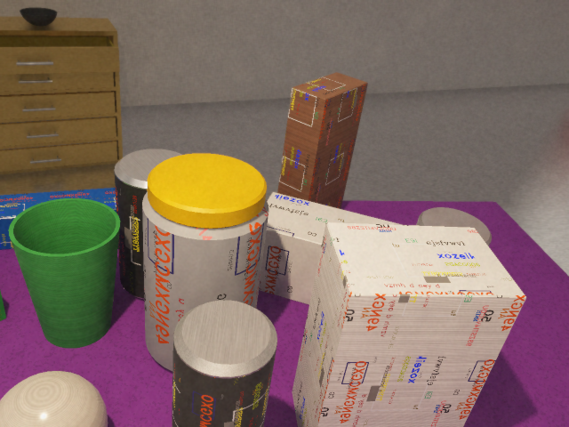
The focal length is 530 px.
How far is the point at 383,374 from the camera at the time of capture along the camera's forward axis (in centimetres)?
30.3

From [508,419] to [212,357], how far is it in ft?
0.909

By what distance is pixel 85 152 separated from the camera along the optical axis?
2296 mm

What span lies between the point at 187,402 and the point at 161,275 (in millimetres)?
111

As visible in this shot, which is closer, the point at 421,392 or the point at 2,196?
the point at 421,392

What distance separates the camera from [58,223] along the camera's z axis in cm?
41.5

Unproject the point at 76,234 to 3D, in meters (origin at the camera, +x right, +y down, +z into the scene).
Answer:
(-0.168, 0.017, 0.424)

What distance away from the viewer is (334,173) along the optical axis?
1.873 ft

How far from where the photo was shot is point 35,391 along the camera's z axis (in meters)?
0.301

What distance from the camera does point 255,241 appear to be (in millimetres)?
356

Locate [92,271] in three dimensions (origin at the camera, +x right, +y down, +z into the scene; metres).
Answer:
(-0.137, 0.042, 0.375)

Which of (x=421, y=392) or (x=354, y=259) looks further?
(x=421, y=392)

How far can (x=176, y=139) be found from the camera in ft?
8.816

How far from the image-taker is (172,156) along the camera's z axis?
17.55 inches

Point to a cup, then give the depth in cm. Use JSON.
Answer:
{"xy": [72, 277], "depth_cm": 36.8}

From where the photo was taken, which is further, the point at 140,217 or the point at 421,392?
the point at 140,217

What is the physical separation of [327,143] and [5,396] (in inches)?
13.77

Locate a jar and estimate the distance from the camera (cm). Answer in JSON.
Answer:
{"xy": [199, 240], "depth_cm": 33.2}

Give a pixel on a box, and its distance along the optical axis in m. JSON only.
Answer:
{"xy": [321, 138], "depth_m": 0.511}

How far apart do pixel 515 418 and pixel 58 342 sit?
0.362 metres
